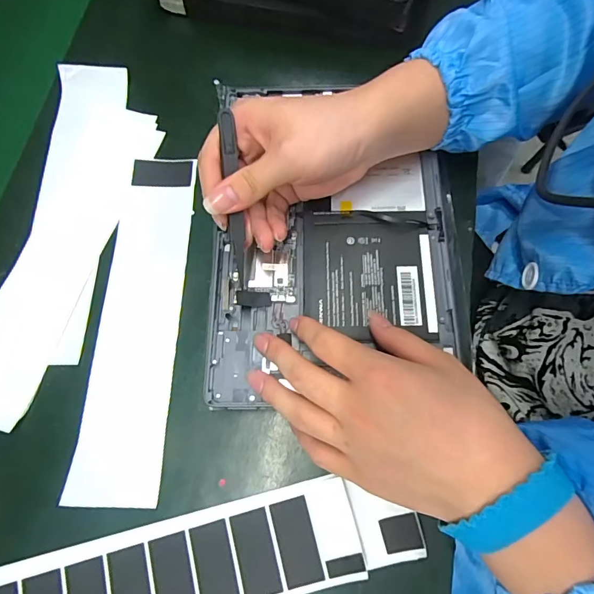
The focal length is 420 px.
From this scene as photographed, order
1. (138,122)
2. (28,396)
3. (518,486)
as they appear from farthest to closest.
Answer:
(138,122) > (28,396) > (518,486)

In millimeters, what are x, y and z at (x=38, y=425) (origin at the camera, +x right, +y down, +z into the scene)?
(-185, 92, 303)

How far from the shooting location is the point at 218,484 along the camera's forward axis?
0.918ft

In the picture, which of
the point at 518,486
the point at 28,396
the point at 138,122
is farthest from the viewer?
the point at 138,122

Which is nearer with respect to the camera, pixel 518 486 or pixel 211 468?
pixel 518 486

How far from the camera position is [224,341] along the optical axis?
11.09 inches

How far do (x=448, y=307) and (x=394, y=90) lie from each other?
5.76 inches

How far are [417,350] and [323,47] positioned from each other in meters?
0.310

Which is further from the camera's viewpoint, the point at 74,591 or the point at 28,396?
the point at 28,396

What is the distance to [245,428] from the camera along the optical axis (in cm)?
29.1

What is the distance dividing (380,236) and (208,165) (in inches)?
5.07

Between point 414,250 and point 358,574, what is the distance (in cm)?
21.2

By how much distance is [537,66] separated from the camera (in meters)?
0.278

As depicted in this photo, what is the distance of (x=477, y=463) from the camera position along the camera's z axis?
0.195 meters

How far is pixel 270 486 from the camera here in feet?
0.911

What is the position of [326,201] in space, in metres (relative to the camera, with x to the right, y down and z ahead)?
(0.022, -0.071, 0.307)

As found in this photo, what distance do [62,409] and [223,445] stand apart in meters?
0.122

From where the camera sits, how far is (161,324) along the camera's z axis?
0.316 metres

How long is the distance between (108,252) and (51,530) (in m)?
0.197

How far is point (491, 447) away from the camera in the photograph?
0.198 meters

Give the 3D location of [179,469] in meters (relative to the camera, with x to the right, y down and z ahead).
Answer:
(-0.080, 0.117, 0.285)

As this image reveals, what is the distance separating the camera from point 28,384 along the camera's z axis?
0.305 metres

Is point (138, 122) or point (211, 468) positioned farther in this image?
point (138, 122)
